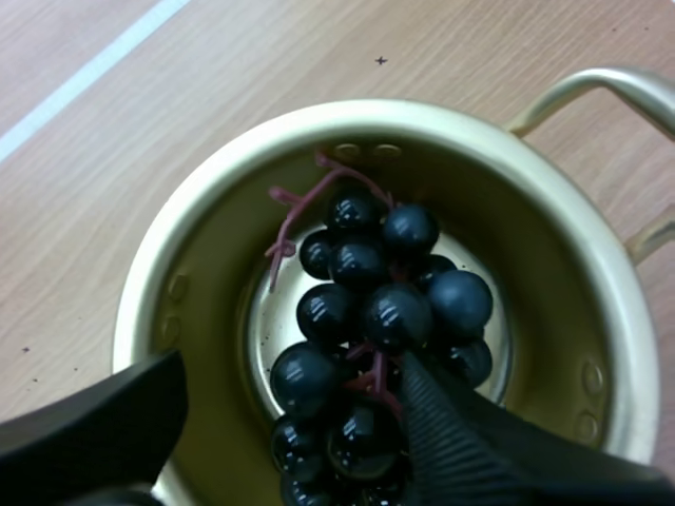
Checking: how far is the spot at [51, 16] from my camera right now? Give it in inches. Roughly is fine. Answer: Looks like 9 inches.
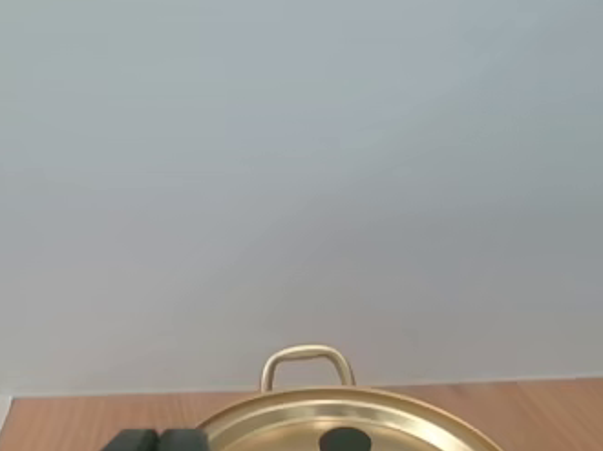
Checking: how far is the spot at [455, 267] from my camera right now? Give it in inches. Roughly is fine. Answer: Looks like 20 inches.
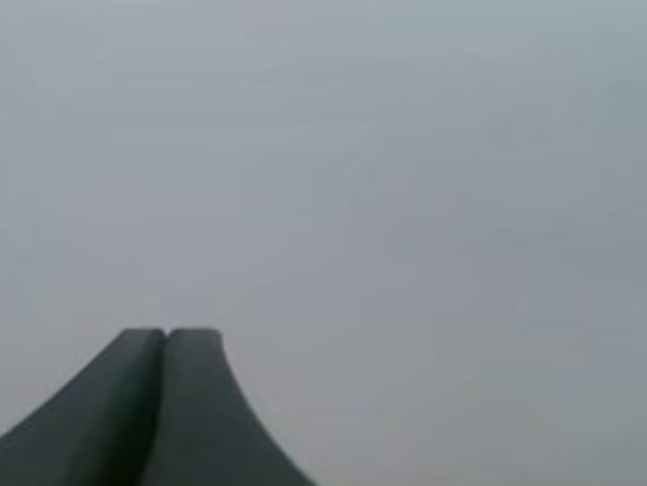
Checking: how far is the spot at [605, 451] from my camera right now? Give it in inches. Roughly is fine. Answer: Looks like 20 inches.
